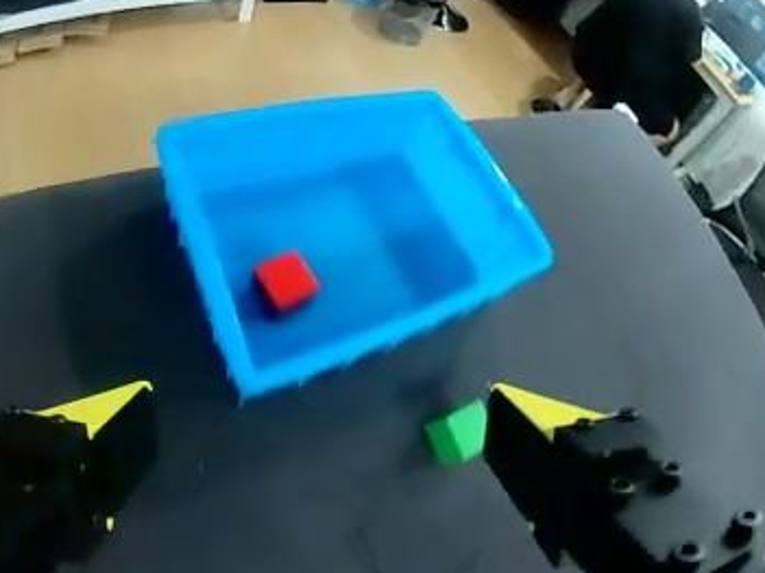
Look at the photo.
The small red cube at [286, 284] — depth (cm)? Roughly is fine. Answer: 27 centimeters
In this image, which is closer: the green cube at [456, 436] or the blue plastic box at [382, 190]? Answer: the green cube
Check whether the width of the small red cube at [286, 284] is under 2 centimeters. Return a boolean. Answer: false
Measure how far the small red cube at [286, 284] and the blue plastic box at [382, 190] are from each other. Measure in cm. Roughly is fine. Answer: 14 centimeters
